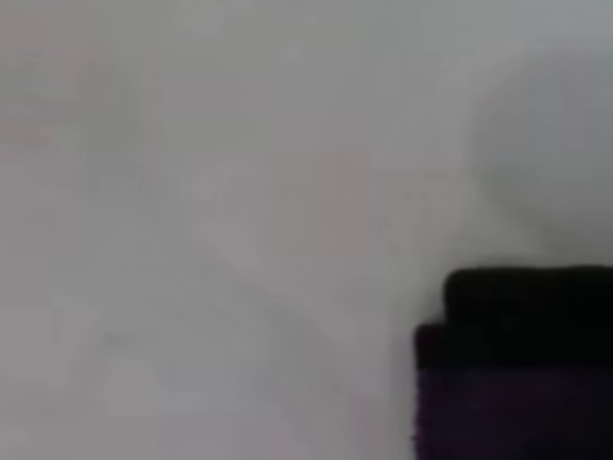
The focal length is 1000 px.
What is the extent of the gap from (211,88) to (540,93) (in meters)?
0.083

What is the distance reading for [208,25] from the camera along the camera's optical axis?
0.818ft

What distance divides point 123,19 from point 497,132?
9.6cm

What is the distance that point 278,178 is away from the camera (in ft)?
0.824

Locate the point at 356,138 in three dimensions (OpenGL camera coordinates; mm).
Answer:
(12, 23, -252)

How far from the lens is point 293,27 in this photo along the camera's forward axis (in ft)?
0.820

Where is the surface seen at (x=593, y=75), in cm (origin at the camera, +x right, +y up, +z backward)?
(7.4, 4.0, -25.4)

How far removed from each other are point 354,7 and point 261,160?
0.045 m

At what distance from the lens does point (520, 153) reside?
25.4 cm

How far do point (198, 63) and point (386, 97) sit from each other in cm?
4.7

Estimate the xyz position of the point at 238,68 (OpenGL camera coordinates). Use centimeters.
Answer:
(-1.7, 4.0, -25.0)

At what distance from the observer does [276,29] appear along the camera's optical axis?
9.84 inches

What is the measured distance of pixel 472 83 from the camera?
0.252 meters

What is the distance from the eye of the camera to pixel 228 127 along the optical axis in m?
0.250

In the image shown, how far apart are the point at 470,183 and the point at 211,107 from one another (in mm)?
68

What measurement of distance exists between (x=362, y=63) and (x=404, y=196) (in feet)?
0.114

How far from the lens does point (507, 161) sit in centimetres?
25.3

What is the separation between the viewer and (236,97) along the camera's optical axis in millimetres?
250
